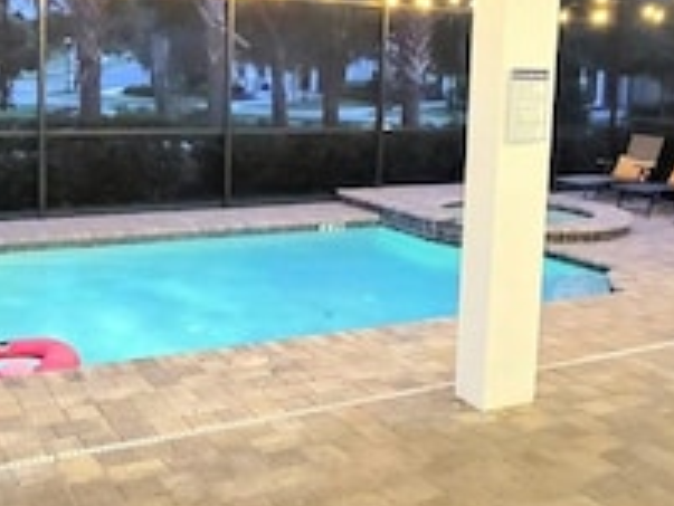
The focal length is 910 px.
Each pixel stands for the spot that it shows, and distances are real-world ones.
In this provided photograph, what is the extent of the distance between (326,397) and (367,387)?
0.25m

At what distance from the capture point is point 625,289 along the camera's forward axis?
668 cm

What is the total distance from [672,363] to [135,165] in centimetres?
602

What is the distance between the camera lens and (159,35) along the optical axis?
9260 millimetres

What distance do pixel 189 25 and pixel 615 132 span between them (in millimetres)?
6091

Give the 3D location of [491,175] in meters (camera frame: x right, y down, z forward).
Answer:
(0.69, -0.36, 4.03)

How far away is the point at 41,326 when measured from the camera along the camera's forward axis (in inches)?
261

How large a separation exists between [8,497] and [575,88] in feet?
33.9

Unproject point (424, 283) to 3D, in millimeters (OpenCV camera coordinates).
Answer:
(772, 239, 8027)

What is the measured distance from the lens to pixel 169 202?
9591 millimetres

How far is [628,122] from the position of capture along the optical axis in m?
12.1

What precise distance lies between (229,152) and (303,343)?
4.99m

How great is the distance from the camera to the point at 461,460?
371cm

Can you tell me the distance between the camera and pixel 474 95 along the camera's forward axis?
408 centimetres

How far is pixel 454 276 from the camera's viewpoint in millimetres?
8123

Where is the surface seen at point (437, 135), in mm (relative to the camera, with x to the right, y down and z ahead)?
(1260, -1498, 11212)

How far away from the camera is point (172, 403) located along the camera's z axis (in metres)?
4.25
